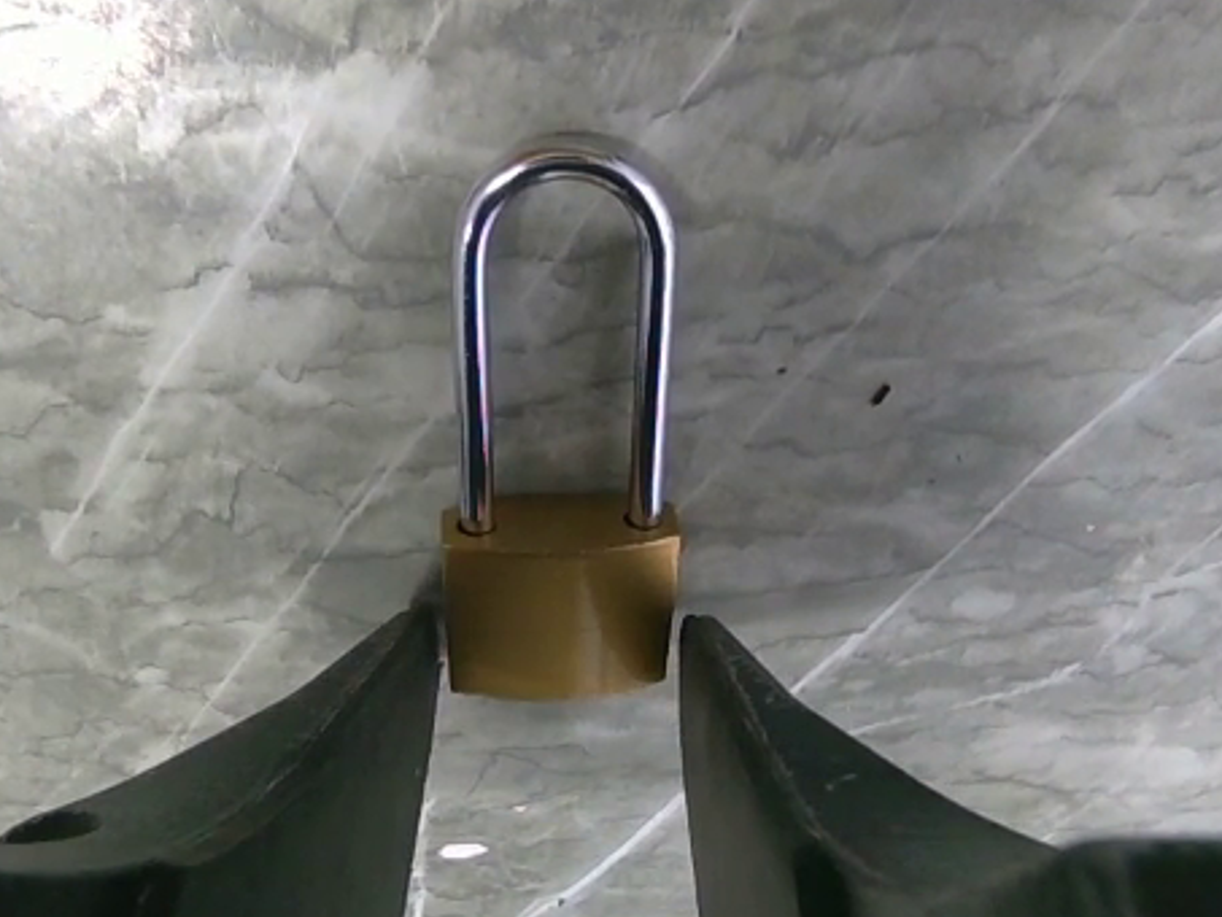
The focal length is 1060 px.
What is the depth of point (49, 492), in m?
0.13
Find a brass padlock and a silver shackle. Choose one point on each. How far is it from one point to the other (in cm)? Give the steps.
Brass padlock: at (562, 581), depth ≈ 13.5 cm
Silver shackle: at (592, 160), depth ≈ 11.0 cm
Offset across the image ≈ 4.6 cm
Depth offset = 13.5 - 11.0 = 2.5 cm
Total distance = √(offset across the image² + depth offset²) = √(4.6² + 2.5²) = 5.2 cm
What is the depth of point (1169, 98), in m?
0.11
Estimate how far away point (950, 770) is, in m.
0.19
